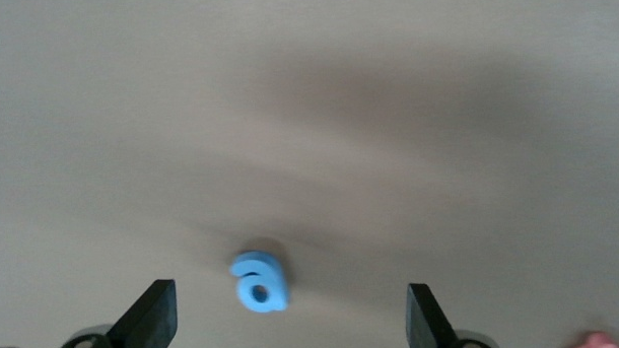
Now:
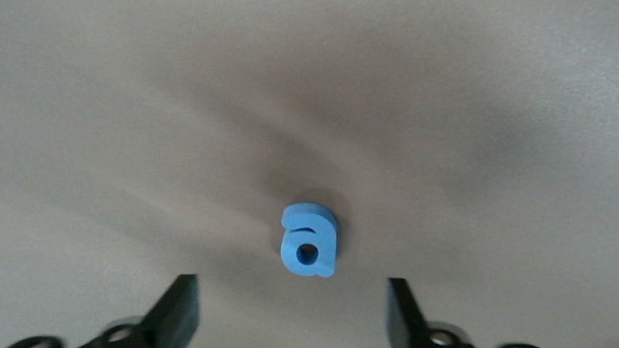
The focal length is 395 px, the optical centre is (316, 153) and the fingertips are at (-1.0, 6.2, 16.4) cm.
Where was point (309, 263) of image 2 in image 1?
[264, 301]
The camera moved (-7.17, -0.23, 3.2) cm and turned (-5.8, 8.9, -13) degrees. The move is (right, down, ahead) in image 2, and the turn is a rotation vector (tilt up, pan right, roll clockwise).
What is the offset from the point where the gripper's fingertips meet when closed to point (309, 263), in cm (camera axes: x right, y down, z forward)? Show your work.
Same point in image 1: (264, 301)
Lens distortion: small
With the camera's turn undone = (264, 301) rotated by (5.8, -8.9, 13) degrees = (175, 240)
Shift in x = 175 - 309 = -134 px
Pixels from centre = 175 - 316 = -141 px
Depth = (focal length * move right - pixels from centre * move ahead) / shift = (395 * (-7.17) - (-141) * 3.2) / (-134) = (-2832.15 - (-451.2)) / (-134) = -2380.95 / (-134) = 17.8 cm
Right of the camera = (x - centre x) * depth / focal length = (309 - 316) * 17.8 / 395 = -0.3 cm
Down from the camera = (y - centre y) * depth / focal length = (263 - 153) * 17.8 / 395 = 5.0 cm
Offset = (right, down, depth) - fingertips = (-0.3, 5.0, 17.8) - (-1.0, 6.2, 16.4) = (0.7, -1.2, 1.4) cm
Would the fingertips close on that exact spot? maybe
